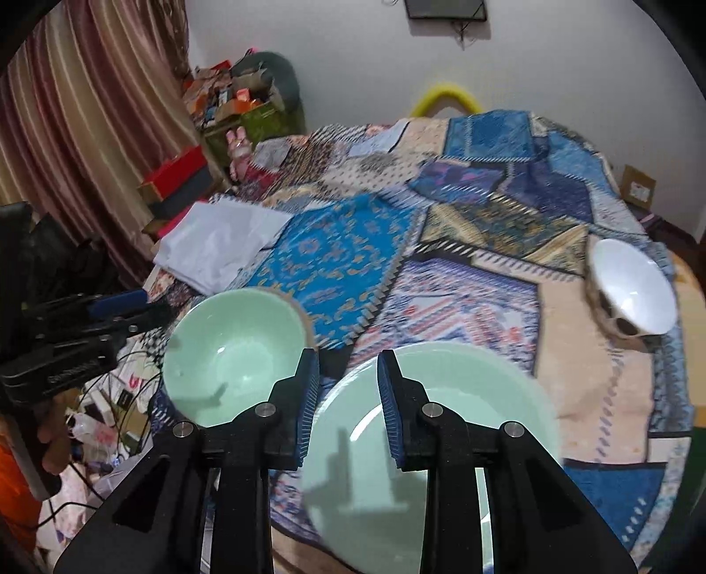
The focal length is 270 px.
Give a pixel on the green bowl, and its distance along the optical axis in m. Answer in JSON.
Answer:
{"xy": [233, 353], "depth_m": 0.275}

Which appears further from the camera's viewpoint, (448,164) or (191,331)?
(448,164)

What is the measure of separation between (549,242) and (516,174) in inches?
12.14

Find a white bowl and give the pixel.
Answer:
(631, 291)

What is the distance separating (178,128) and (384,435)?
1.849 m

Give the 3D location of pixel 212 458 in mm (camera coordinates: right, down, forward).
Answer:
(-39, 49, 63)

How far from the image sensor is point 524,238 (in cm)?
29.0

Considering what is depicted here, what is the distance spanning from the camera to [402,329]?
0.256 meters

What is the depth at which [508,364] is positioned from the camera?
18.6 cm

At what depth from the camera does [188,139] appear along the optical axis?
4.228 feet

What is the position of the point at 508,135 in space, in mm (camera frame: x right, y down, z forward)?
(431, -414, 533)

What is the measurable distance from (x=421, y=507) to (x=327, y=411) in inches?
4.19

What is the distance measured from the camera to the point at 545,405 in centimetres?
15.4

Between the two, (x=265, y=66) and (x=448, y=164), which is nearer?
(x=448, y=164)

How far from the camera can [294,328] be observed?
244 mm

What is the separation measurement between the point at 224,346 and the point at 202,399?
6.6cm

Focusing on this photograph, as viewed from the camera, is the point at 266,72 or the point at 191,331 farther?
the point at 266,72

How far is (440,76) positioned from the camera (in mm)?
1034

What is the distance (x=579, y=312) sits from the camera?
8.44 inches
